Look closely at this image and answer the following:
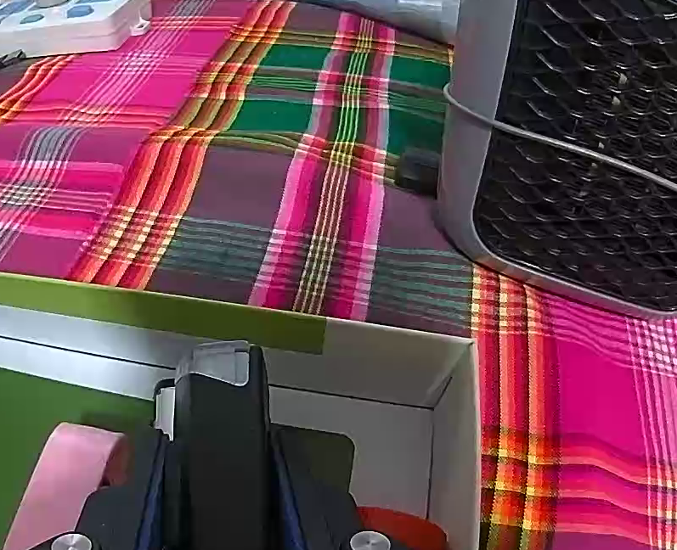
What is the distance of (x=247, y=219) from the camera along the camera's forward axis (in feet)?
0.639

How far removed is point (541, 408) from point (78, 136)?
8.70 inches

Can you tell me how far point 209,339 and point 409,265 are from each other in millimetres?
81

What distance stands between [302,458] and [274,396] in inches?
1.67

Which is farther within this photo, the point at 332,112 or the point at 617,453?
the point at 332,112

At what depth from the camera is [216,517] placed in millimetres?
92

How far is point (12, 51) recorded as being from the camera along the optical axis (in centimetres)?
29.2

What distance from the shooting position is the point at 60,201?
0.195 meters

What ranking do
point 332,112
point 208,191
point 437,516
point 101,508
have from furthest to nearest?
point 332,112
point 208,191
point 437,516
point 101,508

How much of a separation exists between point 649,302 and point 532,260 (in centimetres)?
4.8

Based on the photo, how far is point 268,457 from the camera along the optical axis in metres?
0.102

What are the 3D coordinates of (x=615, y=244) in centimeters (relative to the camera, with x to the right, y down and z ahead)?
(9.1, -1.1, 15.3)

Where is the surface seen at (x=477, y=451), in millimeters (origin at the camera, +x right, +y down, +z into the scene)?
(31, 36, 104)

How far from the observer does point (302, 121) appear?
246 mm

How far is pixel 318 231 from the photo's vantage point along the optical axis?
19.4 centimetres

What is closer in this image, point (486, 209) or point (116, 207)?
point (486, 209)

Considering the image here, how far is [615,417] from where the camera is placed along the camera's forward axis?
0.498ft
